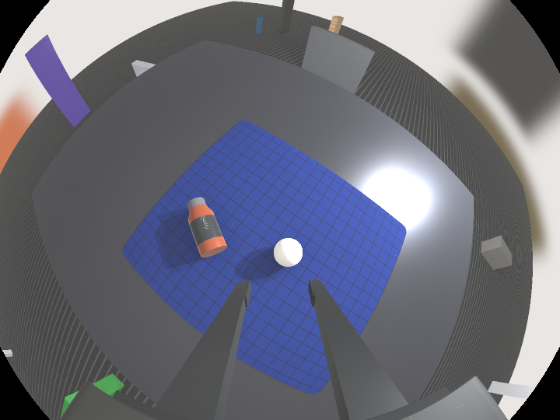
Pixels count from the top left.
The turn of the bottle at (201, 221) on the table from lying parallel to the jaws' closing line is 64 degrees.
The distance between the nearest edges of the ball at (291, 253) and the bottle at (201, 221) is 3 inches.
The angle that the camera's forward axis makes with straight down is 21 degrees.
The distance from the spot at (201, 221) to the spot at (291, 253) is 5 inches.
